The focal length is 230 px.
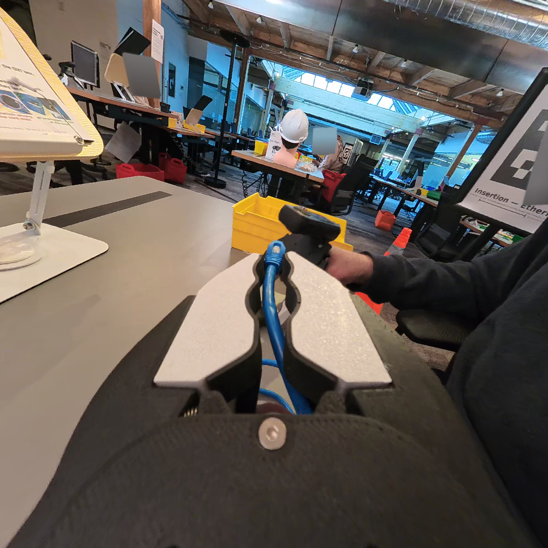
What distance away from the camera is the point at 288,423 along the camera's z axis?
0.166 ft

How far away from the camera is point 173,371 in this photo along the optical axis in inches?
2.57

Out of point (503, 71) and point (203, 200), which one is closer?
point (203, 200)

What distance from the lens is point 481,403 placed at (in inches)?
9.99

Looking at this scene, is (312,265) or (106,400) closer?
(106,400)

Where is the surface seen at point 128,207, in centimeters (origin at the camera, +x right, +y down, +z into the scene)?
(-38.7, -17.6, 61.1)

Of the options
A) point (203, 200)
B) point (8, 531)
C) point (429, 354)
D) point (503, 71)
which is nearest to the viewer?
point (8, 531)

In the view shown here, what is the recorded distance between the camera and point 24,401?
20.6cm

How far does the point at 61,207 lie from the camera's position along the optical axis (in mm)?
523

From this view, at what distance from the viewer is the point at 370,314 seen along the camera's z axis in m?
0.09

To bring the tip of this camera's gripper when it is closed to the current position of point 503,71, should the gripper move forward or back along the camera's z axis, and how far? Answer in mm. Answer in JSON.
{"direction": "forward", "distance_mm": 3048}

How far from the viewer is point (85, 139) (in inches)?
14.48

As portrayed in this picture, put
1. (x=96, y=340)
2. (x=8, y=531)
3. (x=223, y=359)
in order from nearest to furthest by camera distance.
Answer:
(x=223, y=359)
(x=8, y=531)
(x=96, y=340)

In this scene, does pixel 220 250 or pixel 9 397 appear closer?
pixel 9 397

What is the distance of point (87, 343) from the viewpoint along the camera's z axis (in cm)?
26.8

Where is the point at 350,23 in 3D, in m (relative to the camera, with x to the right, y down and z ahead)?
(1.074, -3.501, 3.210)

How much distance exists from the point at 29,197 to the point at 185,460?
2.464 ft

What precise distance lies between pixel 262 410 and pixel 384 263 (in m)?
0.29

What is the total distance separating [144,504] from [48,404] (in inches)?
10.27

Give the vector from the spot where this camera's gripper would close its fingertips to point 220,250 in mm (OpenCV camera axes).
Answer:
(-126, -46, 402)

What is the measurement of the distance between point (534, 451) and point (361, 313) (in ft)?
0.86

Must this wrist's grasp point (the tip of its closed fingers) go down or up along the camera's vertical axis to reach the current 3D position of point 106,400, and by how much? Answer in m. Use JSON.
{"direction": "down", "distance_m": 0.043}

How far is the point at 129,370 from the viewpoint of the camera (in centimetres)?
6.6

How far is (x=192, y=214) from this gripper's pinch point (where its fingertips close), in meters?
0.63

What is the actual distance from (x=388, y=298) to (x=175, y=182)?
3.69 meters

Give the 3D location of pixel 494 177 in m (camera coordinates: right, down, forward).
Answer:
(0.547, -0.239, 0.572)

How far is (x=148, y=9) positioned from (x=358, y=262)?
5057 mm
